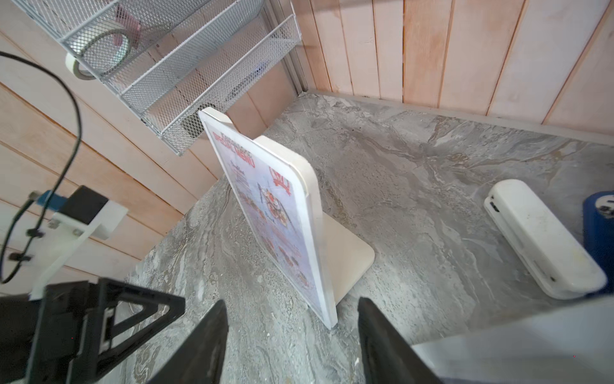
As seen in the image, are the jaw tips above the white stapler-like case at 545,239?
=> no
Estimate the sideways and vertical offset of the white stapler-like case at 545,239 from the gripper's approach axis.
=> right 0.223 m / down 0.035 m
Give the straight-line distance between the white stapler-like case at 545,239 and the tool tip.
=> 0.244 m
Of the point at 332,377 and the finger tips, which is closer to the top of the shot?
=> the finger tips
